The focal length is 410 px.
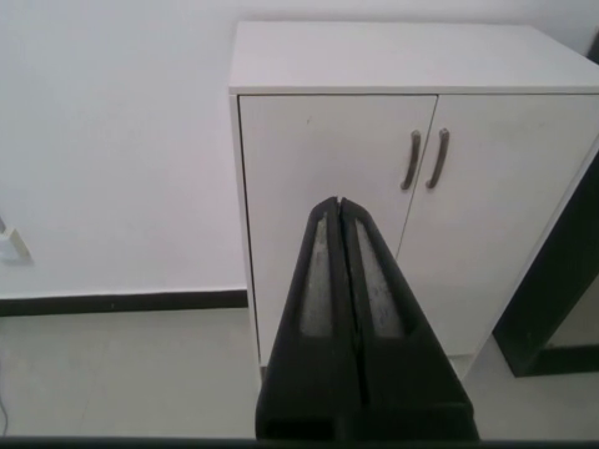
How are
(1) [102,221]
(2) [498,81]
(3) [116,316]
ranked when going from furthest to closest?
(3) [116,316]
(1) [102,221]
(2) [498,81]

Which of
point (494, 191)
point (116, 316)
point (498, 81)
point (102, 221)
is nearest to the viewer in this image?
point (498, 81)

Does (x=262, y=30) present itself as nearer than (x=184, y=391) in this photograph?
Yes

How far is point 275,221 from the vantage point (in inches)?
23.31

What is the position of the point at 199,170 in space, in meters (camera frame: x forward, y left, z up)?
(0.850, 0.205, 0.111)

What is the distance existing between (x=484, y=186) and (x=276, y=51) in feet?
1.15

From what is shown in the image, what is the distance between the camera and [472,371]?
40.91 inches

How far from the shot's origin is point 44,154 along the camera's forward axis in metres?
0.80

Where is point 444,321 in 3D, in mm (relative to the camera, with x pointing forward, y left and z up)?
(819, -294, -195)

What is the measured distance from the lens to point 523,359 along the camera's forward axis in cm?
97.3

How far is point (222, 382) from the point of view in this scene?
39.46 inches

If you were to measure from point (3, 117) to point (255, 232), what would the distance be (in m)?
0.54

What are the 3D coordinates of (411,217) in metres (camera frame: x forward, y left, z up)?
(0.620, -0.170, 0.010)

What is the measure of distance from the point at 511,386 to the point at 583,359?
191 millimetres

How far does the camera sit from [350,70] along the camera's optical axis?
501mm

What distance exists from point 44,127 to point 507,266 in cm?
87.9

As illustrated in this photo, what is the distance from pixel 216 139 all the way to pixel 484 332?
682 millimetres

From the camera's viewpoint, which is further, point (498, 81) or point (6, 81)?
point (6, 81)

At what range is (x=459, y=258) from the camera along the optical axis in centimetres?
69.4

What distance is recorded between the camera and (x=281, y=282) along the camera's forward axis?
68.2 cm

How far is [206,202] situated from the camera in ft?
2.97

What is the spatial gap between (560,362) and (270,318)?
0.77m

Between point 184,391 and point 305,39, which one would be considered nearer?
point 305,39
